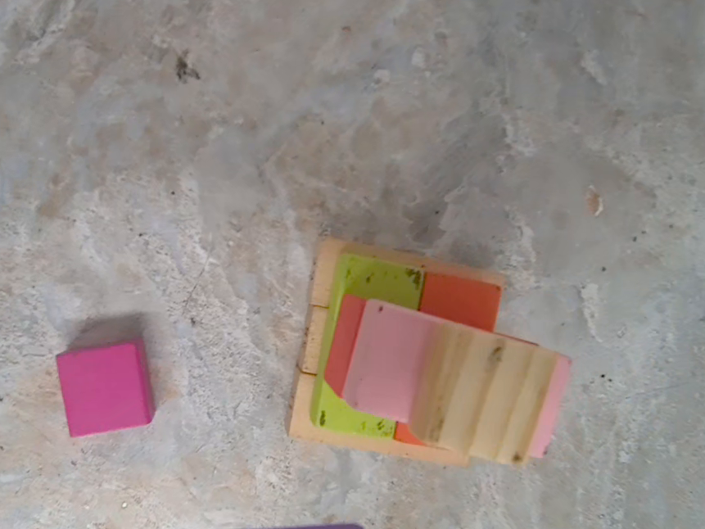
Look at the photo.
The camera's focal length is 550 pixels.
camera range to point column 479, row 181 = 9.5 inches
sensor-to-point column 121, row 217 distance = 8.2 inches
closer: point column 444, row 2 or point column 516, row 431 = Point column 516, row 431
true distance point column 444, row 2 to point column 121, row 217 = 6.0 inches
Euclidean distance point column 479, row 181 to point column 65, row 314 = 6.9 inches
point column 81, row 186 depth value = 8.1 inches
